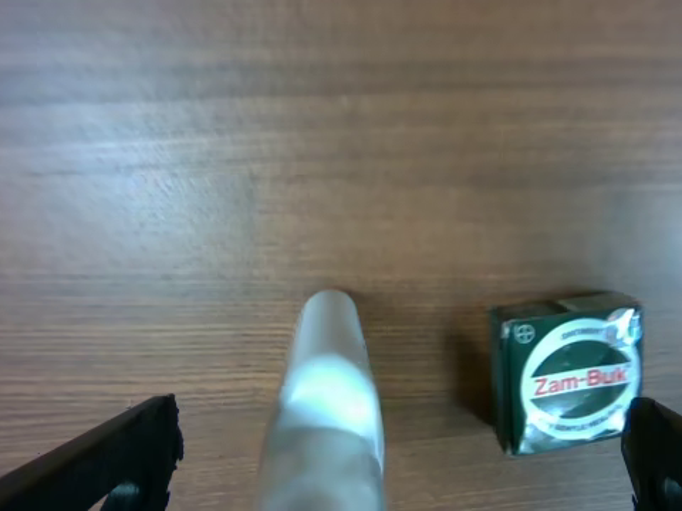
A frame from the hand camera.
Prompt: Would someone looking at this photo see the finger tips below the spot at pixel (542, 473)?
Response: No

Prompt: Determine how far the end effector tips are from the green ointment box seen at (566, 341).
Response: Around 12.4 cm

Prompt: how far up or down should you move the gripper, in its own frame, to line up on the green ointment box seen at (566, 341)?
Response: Down by 4.8 cm

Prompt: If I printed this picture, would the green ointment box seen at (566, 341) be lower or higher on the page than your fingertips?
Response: Higher

